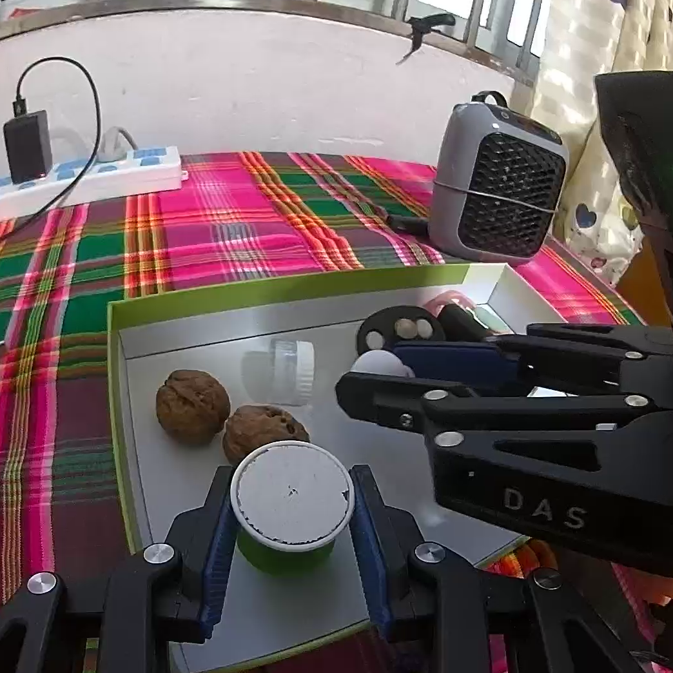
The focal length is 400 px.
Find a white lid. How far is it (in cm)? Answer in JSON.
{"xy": [291, 489], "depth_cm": 10.4}
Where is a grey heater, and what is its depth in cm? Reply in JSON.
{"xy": [502, 163], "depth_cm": 23.2}
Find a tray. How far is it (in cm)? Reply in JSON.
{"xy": [219, 329], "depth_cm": 18.8}
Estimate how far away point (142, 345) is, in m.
0.177
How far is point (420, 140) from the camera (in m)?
0.536
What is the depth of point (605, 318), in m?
0.288
